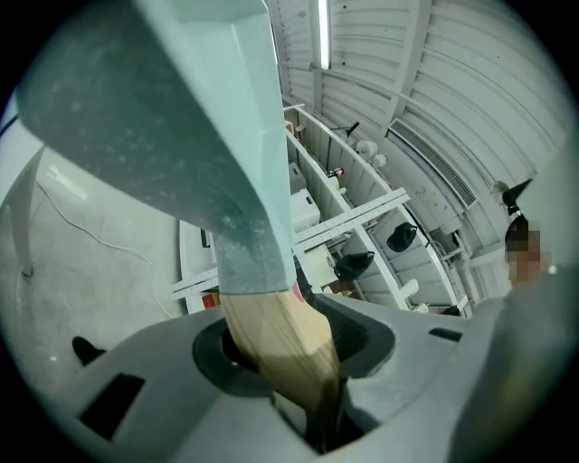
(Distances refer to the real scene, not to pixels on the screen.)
distance the spot at pixel 310,208 to the spot at pixel 340,143: 84 centimetres
Euclidean the spot at pixel 375,194–the spot at pixel 291,168: 75 centimetres
3D distance between the spot at pixel 340,132 and the spot at pixel 393,258: 153 centimetres
camera-nearest of the spot at pixel 310,208 and the spot at pixel 340,143: the spot at pixel 310,208
